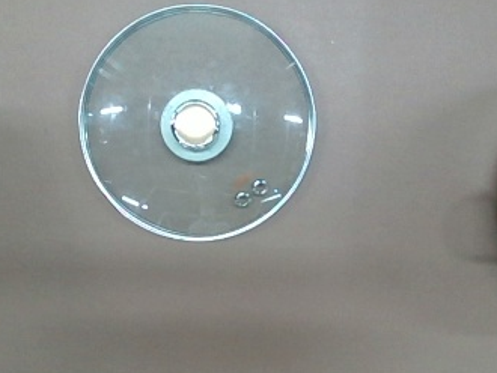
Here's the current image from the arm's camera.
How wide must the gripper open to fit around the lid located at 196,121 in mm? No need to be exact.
roughly 240 millimeters

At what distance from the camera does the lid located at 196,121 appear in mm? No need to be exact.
roughly 555 millimeters

